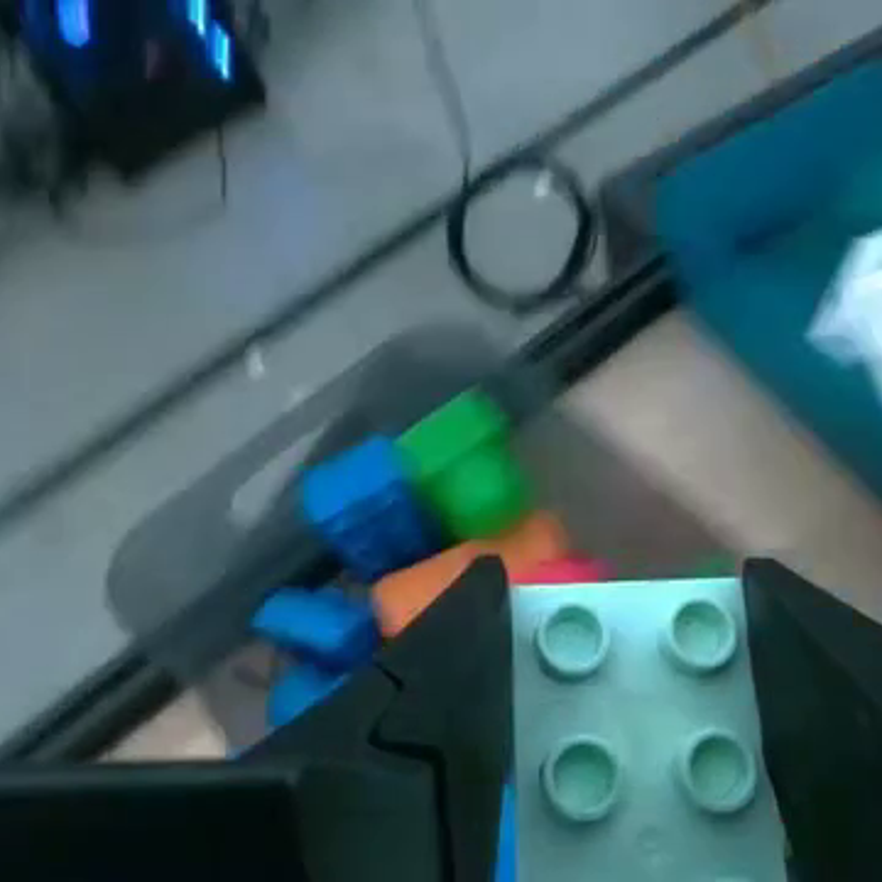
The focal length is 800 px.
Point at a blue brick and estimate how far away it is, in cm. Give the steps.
Position in the image: (319, 623)
Endpoints: (304, 657), (331, 588)
Size in pixels = √((331 − 304)² + (657 − 588)²) = 74 px
Actual size ≈ 2.3 cm
Depth = focal length × actual size ÷ size in pixels = 800 × 2.3 ÷ 74 = 24.9 cm
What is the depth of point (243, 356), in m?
1.655
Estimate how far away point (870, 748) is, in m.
0.068
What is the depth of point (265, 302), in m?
1.734
